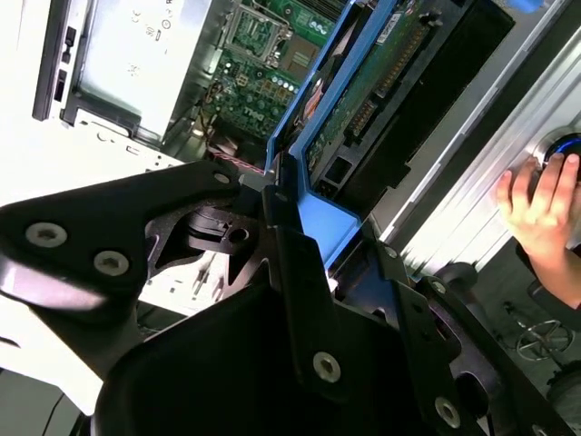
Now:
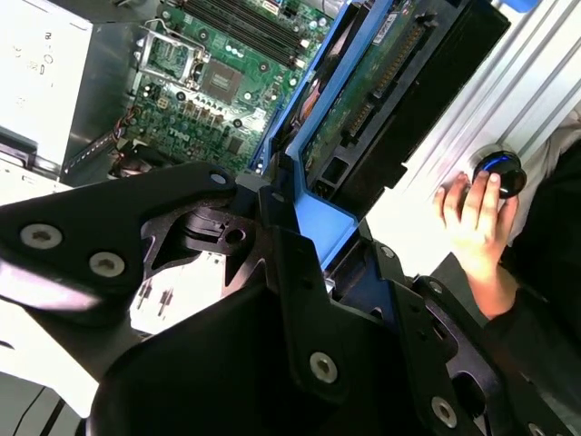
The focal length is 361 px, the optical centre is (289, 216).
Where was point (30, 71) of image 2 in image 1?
[146, 37]
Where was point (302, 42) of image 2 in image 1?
hidden
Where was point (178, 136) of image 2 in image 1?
[252, 116]
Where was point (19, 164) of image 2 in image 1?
[125, 134]
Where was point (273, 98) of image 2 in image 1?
hidden
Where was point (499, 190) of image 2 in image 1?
[577, 171]
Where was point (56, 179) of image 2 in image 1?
[158, 150]
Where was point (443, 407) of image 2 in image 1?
on the gripper
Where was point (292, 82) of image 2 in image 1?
hidden
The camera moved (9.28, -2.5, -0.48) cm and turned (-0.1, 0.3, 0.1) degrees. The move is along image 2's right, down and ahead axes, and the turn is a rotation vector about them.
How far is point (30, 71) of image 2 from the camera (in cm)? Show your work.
In image 1: (146, 37)
Lens distortion: small
Without the rotation = (146, 37) rotated by (0.1, -0.3, -0.1) degrees = (143, 36)
Shift in x = 143 - 30 = 113 px
Pixels from centre = 143 - 289 = -146 px
Depth = (focal length * move right - pixels from centre * move ahead) / shift = (361 * 9.28 - (-146) * (-0.48)) / 113 = (3350.08 - 70.08) / 113 = 3280 / 113 = 29.0 cm
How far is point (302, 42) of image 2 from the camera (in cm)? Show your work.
In image 1: hidden, so can't triangulate
Depth ≈ 39.9 cm
